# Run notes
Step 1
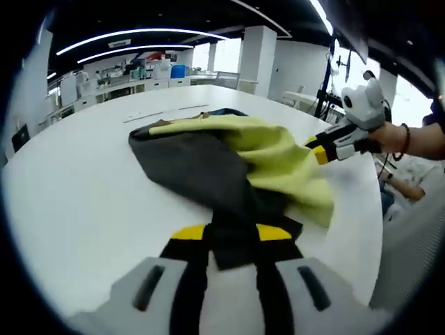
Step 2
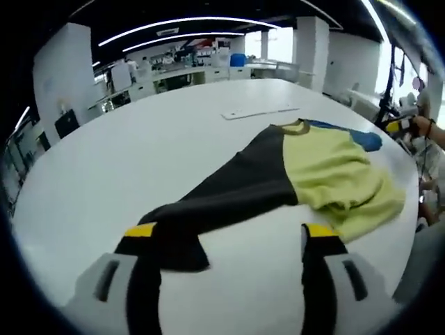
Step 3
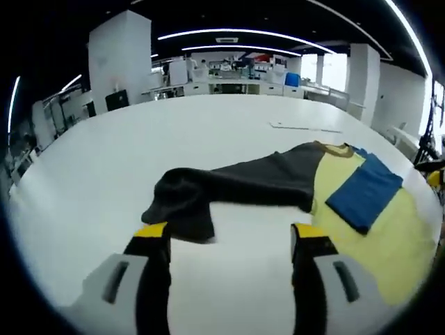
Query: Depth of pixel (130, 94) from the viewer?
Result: about 1.82 metres
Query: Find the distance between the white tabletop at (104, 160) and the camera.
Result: about 0.27 metres
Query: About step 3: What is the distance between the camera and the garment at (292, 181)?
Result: about 0.22 metres
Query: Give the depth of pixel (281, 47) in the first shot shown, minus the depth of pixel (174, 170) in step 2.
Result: 3.43 metres
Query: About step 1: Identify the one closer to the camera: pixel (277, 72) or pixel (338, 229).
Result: pixel (338, 229)
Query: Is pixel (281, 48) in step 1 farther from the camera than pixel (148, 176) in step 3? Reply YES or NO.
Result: YES
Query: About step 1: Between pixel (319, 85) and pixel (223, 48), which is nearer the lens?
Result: pixel (319, 85)
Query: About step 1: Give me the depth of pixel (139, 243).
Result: about 0.10 metres
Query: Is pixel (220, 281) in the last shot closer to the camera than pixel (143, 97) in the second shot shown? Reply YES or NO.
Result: YES
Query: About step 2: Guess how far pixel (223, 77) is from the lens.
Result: about 2.06 metres
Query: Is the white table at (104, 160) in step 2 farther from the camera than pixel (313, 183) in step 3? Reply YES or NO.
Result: YES
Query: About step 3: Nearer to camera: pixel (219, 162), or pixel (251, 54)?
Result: pixel (219, 162)
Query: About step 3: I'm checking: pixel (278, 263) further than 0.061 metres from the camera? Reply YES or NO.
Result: YES
